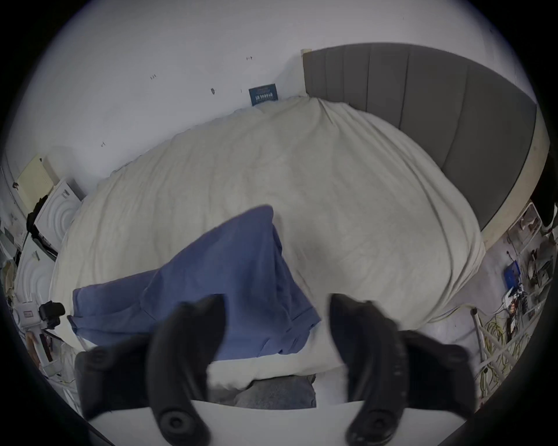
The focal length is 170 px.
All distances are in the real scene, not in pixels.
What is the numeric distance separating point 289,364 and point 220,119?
1.040m

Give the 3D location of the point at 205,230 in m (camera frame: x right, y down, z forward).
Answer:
(-0.133, 0.014, 0.278)

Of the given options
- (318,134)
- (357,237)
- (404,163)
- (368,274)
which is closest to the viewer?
(368,274)

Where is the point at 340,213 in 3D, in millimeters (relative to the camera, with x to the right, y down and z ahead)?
(99, -16, 255)

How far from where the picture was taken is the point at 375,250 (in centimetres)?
21.1

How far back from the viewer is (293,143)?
39.2 cm

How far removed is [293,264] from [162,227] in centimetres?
28.8

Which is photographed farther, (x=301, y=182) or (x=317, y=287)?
(x=301, y=182)

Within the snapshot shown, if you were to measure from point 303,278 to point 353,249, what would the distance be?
0.082m

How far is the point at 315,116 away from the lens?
0.482 metres

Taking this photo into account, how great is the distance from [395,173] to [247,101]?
1.019 m

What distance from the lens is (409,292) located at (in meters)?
0.169

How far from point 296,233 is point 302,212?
0.041 meters

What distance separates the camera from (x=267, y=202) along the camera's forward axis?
292 mm

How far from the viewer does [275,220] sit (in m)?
0.267

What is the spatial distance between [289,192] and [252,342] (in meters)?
0.242

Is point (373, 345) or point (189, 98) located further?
point (189, 98)

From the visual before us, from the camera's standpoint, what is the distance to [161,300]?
19.8cm

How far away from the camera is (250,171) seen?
0.352 meters

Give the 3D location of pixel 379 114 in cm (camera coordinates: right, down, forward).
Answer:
(30.5, -33.1, 36.8)

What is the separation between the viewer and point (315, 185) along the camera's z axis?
29.8 centimetres

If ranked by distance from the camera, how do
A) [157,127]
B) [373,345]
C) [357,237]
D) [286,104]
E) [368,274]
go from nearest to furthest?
1. [373,345]
2. [368,274]
3. [357,237]
4. [286,104]
5. [157,127]
